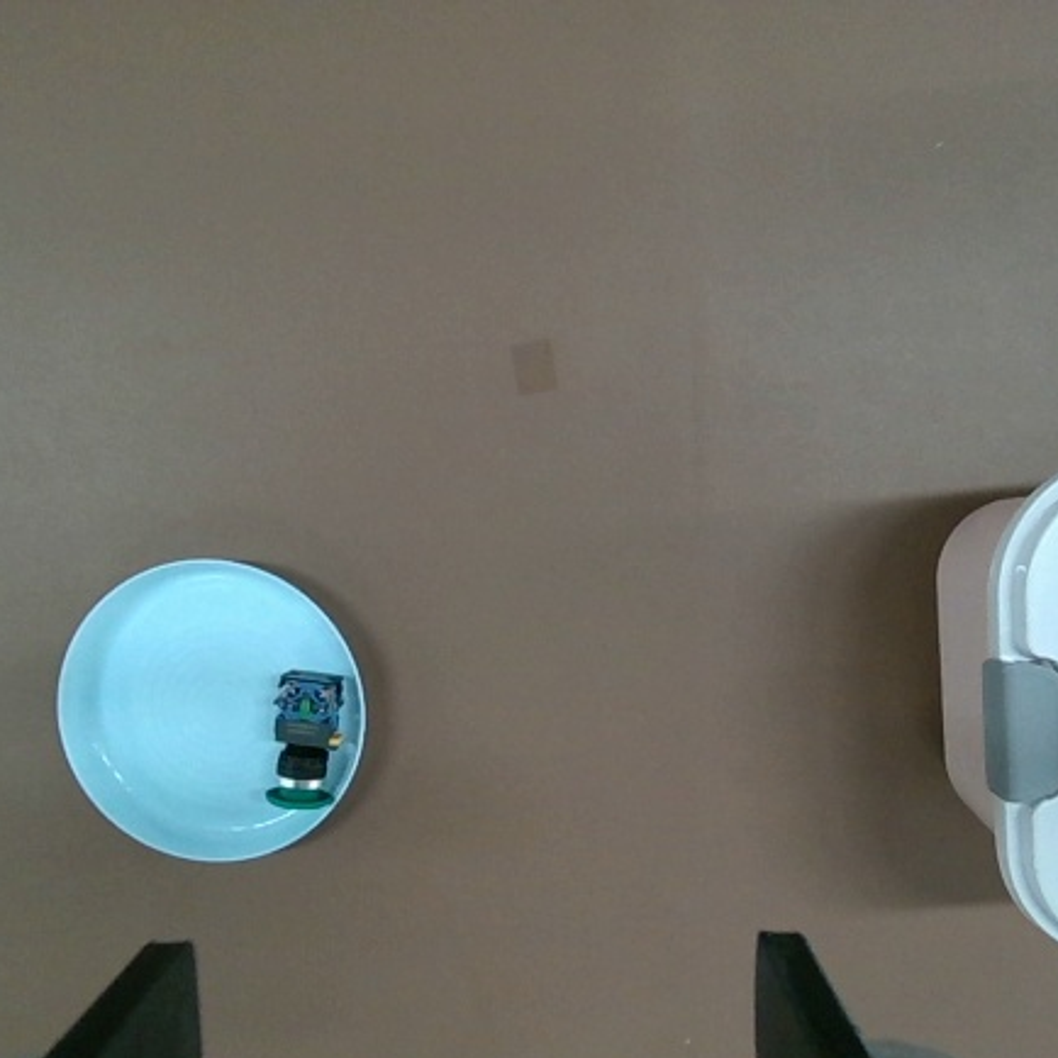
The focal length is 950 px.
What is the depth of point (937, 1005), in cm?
59.5
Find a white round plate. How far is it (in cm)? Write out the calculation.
Pixel: (174, 664)
Endpoints: (59, 710), (364, 710)
Span in pixels = 364 - 59 = 305 px
Actual span ~ 18.6 cm
Depth = focal length * actual span / span in pixels = 950 * 18.6 / 305 = 57.9 cm
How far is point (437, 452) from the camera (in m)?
0.563
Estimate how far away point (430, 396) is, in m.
0.560
